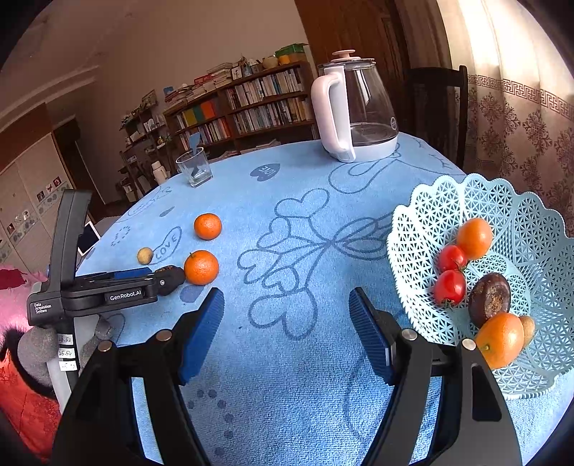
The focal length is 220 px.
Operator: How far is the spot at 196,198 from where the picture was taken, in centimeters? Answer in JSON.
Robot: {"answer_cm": 41.4}
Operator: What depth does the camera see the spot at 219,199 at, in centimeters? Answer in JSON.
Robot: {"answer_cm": 37.6}
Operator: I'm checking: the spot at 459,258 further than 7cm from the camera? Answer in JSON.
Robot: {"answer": true}
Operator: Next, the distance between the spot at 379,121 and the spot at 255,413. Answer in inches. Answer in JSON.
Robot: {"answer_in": 16.7}
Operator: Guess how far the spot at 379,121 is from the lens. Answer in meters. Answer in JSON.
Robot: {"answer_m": 0.321}
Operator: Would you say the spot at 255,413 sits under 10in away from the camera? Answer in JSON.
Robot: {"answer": true}
